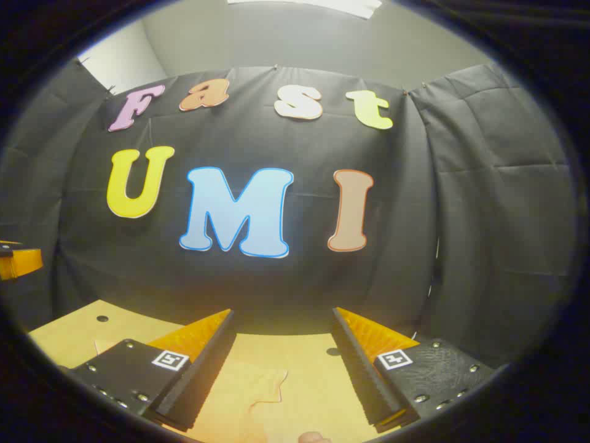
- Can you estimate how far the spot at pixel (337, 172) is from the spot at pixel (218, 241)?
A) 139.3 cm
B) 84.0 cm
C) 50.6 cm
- C)
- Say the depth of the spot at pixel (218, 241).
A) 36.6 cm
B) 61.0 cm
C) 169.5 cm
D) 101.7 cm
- B)
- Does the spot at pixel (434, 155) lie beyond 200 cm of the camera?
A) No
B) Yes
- A)
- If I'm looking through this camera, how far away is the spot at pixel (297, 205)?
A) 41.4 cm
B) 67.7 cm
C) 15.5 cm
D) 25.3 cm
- B)
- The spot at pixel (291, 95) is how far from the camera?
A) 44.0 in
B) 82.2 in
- A)
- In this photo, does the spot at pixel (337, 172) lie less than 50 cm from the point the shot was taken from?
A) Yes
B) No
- B)
